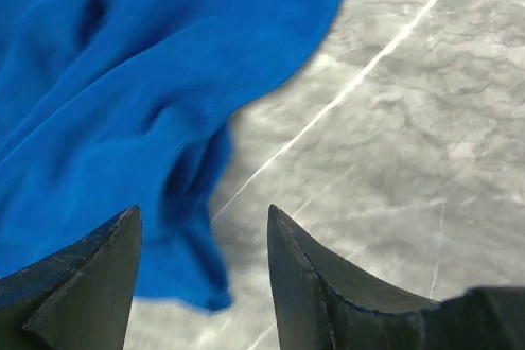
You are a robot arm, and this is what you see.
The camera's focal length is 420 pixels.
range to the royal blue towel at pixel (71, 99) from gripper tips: 5 inches
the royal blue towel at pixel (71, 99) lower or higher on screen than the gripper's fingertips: higher
